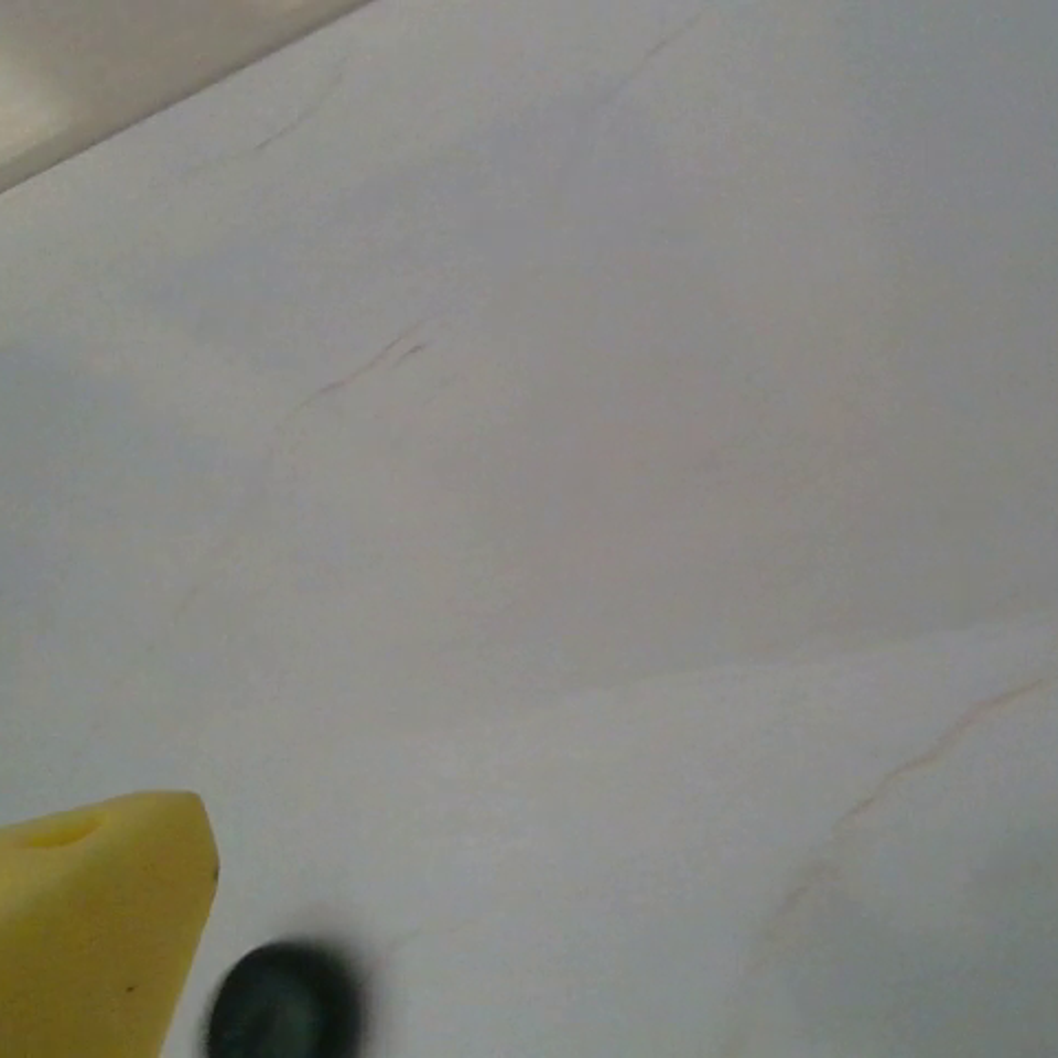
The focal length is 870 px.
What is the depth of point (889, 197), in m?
0.277
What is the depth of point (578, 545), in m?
0.277
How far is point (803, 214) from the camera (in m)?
0.288
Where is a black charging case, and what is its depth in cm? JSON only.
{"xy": [281, 1010], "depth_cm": 24.8}
